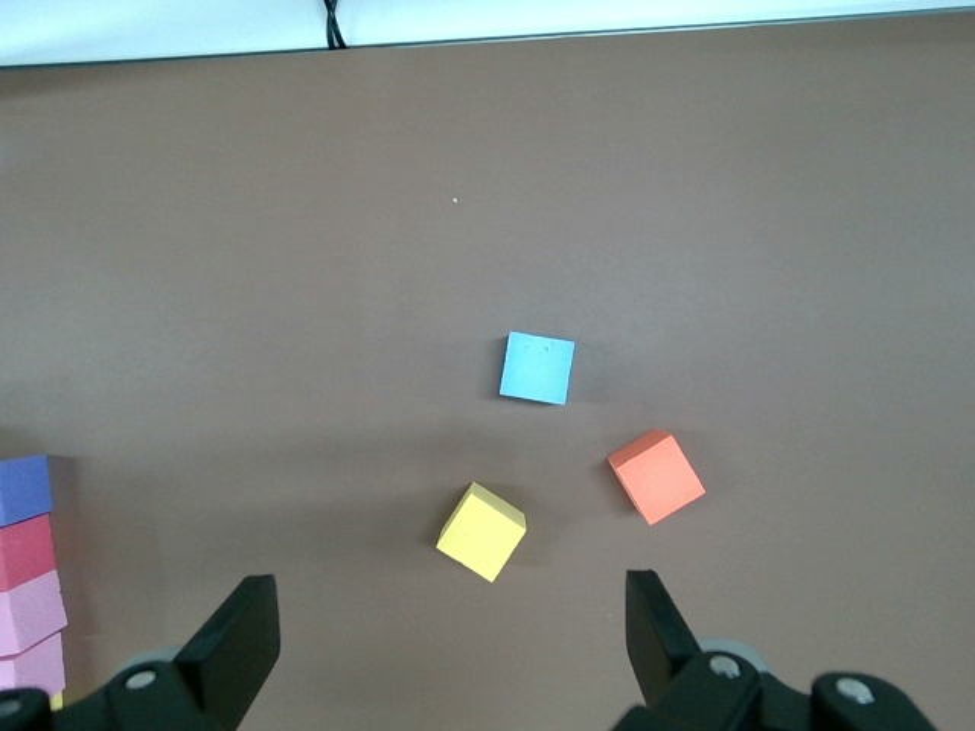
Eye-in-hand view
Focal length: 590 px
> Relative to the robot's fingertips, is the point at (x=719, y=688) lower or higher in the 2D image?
In the 2D image, the point at (x=719, y=688) appears lower than the robot's fingertips.
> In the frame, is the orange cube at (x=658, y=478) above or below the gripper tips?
In the frame, the orange cube at (x=658, y=478) is above the gripper tips.
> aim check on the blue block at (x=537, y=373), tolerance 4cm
No.
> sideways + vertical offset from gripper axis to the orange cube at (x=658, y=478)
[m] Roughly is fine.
The alignment correction needed for the orange cube at (x=658, y=478) in the gripper's own frame is 0.17m right and 0.09m down.
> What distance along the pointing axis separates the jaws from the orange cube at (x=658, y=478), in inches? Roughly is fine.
15in more.
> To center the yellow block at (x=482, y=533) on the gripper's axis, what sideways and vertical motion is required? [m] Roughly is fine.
It's 0.01m right and 0.14m down in the gripper's frame.
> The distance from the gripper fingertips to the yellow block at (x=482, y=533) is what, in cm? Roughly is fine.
Around 39cm, I'd say.
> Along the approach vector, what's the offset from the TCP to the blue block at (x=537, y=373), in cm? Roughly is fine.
Something like 38cm.
